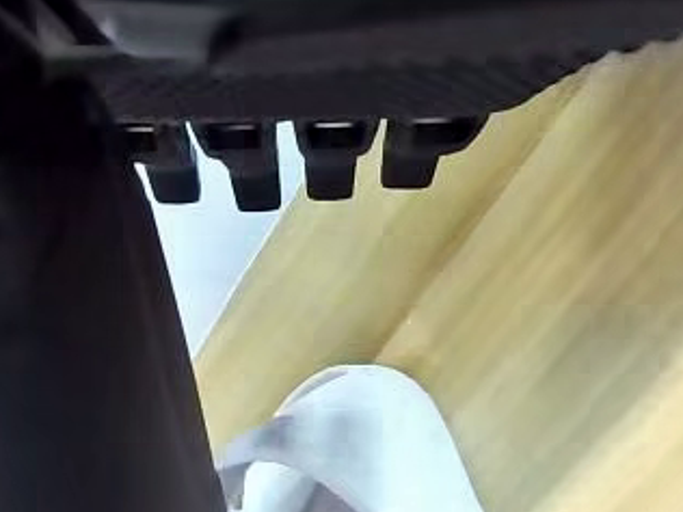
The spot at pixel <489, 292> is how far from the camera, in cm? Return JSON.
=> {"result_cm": 23.3}
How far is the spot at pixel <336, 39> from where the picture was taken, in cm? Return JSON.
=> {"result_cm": 6.2}
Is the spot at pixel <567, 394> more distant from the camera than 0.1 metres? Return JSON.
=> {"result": true}
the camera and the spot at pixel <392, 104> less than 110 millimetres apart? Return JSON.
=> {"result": true}
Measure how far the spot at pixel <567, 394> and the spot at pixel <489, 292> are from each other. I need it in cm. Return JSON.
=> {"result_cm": 5.8}
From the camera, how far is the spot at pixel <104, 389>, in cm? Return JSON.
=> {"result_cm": 5.7}
